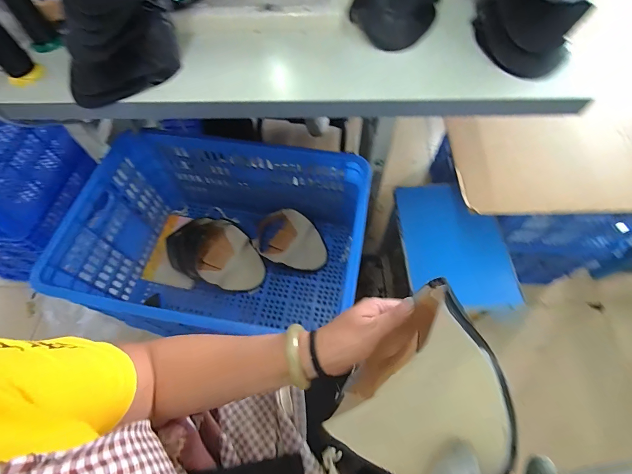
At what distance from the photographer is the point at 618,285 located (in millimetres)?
1088

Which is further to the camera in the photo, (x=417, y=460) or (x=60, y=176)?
(x=60, y=176)

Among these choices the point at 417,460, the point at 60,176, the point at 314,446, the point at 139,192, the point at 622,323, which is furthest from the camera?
the point at 622,323

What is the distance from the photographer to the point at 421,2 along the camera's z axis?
2.083 ft

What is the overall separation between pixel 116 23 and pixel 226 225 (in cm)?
49.0

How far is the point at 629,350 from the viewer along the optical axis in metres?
1.010

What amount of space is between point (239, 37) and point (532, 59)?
0.552m

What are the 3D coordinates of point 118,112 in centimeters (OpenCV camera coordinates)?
(-34.9, -22.1, 55.9)

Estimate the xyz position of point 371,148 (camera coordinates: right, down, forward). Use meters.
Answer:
(0.141, -0.224, 0.802)

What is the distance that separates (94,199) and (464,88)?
77.1 cm

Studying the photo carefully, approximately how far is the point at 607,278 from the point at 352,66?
117.2 centimetres

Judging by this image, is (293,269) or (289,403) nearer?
(289,403)

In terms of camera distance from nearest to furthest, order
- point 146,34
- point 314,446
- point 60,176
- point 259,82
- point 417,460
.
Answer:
point 417,460 → point 314,446 → point 146,34 → point 259,82 → point 60,176

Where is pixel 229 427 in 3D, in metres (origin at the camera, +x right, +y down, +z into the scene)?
(-0.107, 0.236, 0.391)

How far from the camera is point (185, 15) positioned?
24.52 inches

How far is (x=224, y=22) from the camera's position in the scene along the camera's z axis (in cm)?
62.1

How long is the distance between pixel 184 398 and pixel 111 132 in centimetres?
72.5

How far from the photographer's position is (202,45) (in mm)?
643

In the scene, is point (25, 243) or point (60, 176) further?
point (60, 176)

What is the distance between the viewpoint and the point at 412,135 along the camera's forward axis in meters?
1.277

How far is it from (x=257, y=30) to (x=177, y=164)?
1.290 feet

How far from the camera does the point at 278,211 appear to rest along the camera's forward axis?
88.6cm

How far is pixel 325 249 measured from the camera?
2.817 ft
